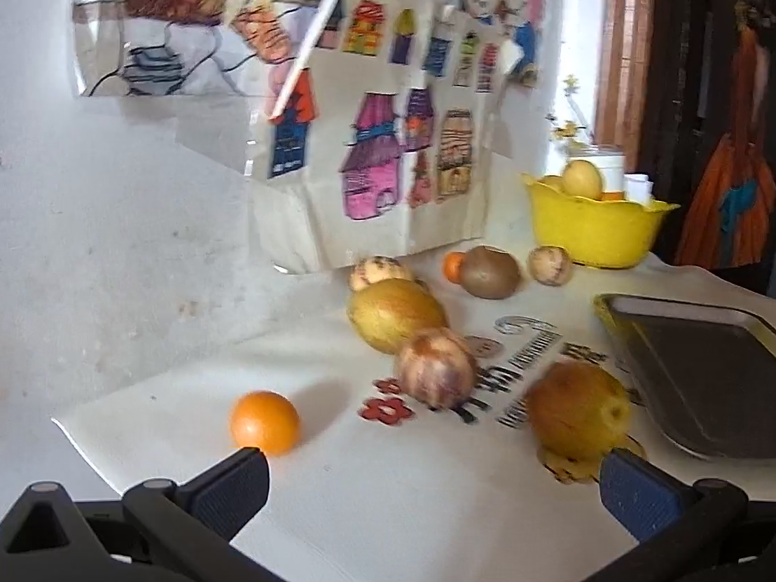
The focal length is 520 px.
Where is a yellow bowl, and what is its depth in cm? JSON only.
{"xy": [602, 234], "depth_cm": 61.7}
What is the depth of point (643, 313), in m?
0.514
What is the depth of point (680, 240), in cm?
101.6
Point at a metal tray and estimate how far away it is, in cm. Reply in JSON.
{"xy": [723, 383], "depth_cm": 37.7}
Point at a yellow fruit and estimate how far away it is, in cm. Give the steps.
Location: (392, 310)
Opposite edges: (357, 332), (430, 294)
Span in pixels = √((430 − 357)² + (332 − 294)²) = 82 px
Real span ≈ 5.6 cm
Distance from the camera = focal length × real span ÷ span in pixels = 520 × 5.6 ÷ 82 = 35.5 cm
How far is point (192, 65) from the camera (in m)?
0.261
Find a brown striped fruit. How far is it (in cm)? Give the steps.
Location: (435, 367)
Opposite edges: (403, 346), (472, 389)
Span in pixels = √((472 − 403)² + (389 − 346)²) = 81 px
Real span ≈ 4.8 cm
Distance from the camera = focal length × real span ÷ span in pixels = 520 × 4.8 ÷ 81 = 30.8 cm
